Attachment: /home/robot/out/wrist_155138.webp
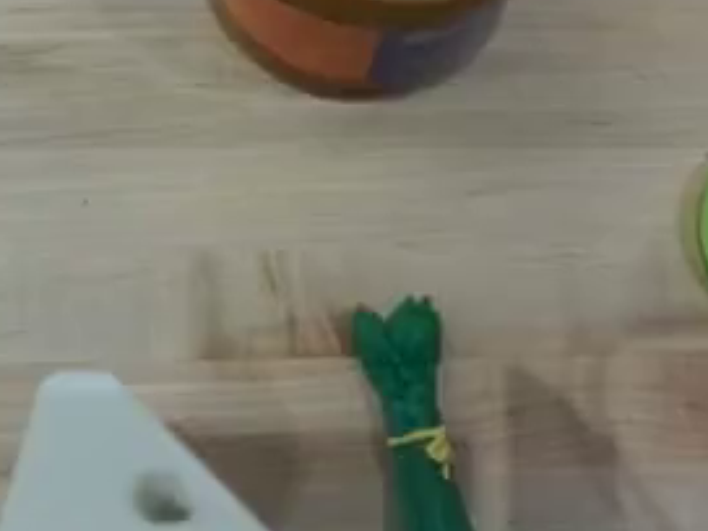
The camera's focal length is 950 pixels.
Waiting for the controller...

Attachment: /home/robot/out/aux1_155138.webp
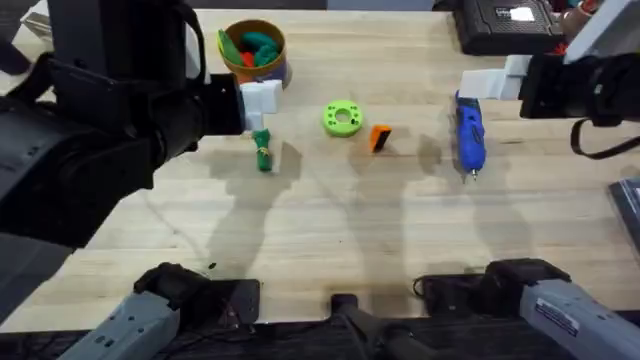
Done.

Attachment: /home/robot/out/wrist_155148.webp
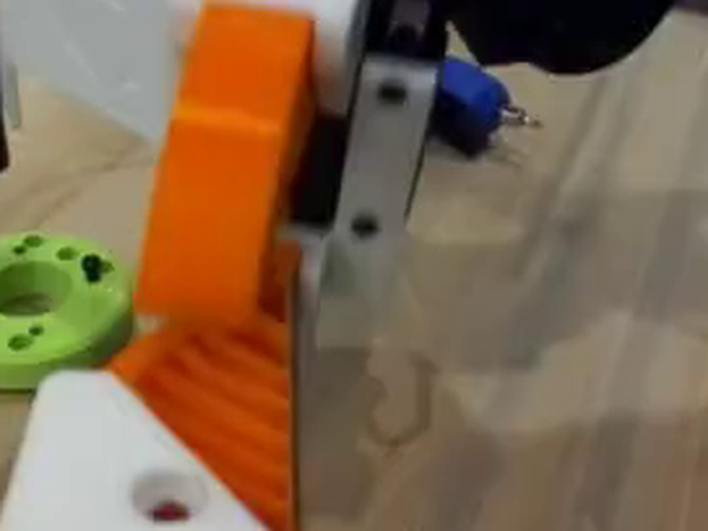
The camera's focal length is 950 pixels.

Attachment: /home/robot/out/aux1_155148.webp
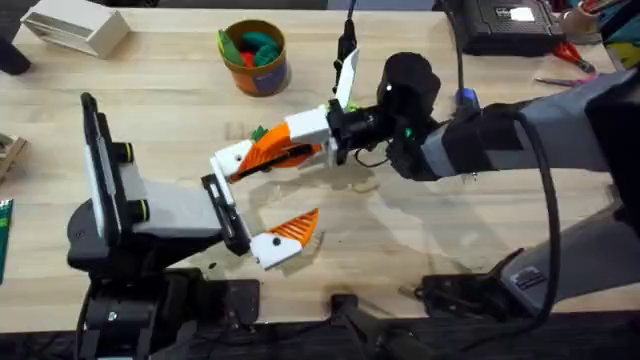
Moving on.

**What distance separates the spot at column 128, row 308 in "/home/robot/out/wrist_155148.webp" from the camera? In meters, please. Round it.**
0.41m

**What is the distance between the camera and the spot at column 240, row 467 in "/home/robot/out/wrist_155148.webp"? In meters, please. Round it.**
0.15m

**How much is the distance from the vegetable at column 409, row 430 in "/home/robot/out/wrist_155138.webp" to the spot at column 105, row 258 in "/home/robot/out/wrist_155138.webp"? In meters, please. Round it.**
0.14m

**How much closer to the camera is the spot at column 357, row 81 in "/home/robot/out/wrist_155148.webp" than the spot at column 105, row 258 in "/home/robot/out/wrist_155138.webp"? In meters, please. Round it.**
0.15m

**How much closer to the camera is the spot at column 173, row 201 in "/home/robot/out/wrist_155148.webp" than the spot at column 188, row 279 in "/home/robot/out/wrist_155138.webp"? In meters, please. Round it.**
0.23m

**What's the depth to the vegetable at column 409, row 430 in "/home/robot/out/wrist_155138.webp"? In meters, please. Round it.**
0.36m

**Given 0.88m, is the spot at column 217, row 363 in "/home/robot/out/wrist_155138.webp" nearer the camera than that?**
yep

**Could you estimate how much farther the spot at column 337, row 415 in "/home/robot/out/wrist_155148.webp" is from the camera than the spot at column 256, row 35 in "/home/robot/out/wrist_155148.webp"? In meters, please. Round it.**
0.22m

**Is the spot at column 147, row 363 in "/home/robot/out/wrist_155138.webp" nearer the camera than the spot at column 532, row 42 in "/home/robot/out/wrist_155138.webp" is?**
yep

